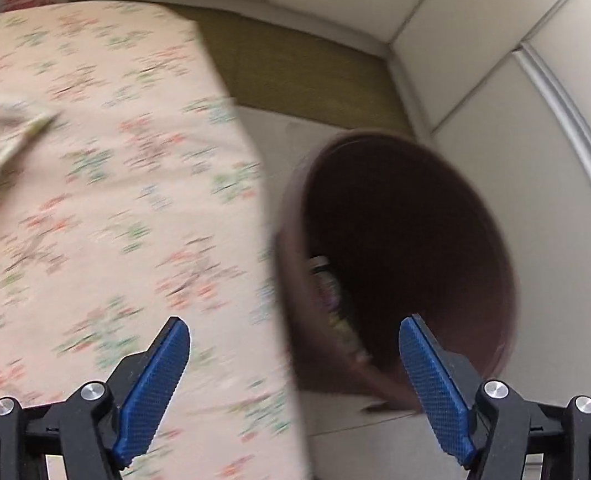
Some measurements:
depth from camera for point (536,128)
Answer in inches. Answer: 18.2
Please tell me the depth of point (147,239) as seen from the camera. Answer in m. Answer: 0.217
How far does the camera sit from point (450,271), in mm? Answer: 380
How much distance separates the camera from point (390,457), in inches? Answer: 18.1
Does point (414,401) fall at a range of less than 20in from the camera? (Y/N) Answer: Y
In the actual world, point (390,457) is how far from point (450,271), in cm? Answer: 32.8
